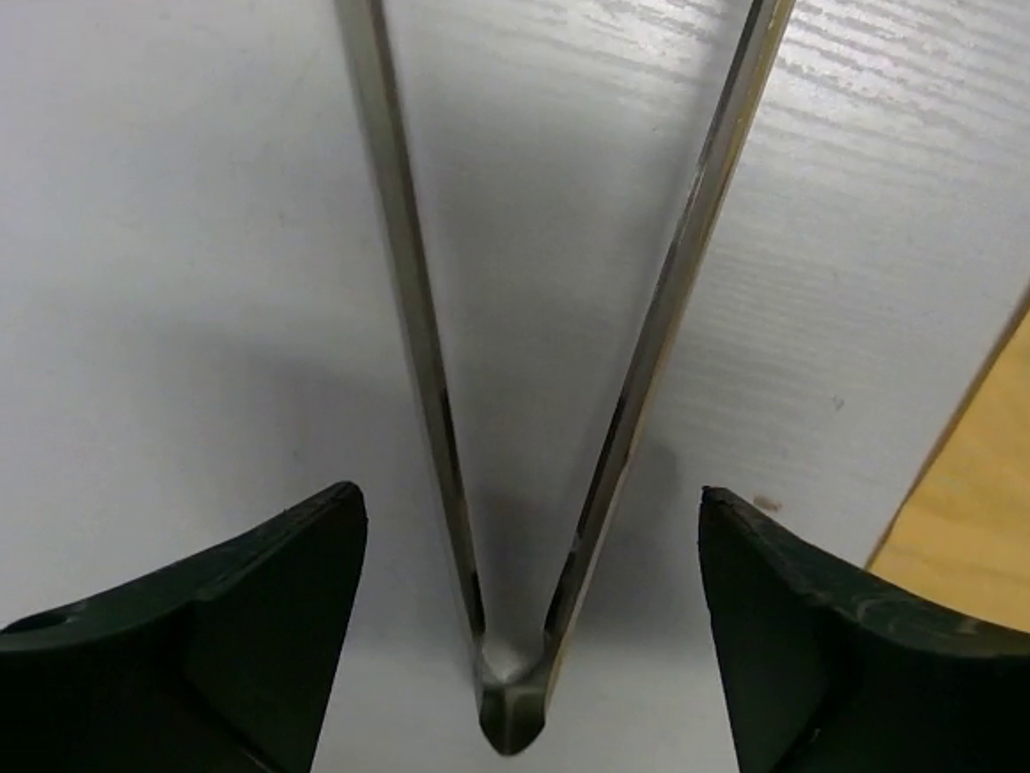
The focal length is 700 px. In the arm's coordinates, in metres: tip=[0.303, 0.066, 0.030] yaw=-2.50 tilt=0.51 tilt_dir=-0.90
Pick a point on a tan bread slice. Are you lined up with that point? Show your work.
Tan bread slice: pixel (1014, 530)
Spot straight below the gripper: (534, 461)
Offset right in the image ≈ 0.118 m
Offset up in the image ≈ -0.017 m
Image right, in the arm's axes = (cos(yaw), sin(yaw)) = (cos(-2.50), sin(-2.50)) = (-0.801, -0.598)
Image up, in the arm's axes = (-sin(yaw), cos(yaw)) = (0.598, -0.801)
Move = offset right × image right + offset up × image up = 0.118 × (-0.801, -0.598) + (-0.017) × (0.598, -0.801) = (-0.105, -0.057) m
Target = tip + move = (0.303, 0.066) + (-0.105, -0.057) = (0.198, 0.009) m
Length of the move = √((-0.105)² + (-0.057)²) = 0.119 m
Lined up (within 0.02 m)? 0.119 ≥ 0.02, so no
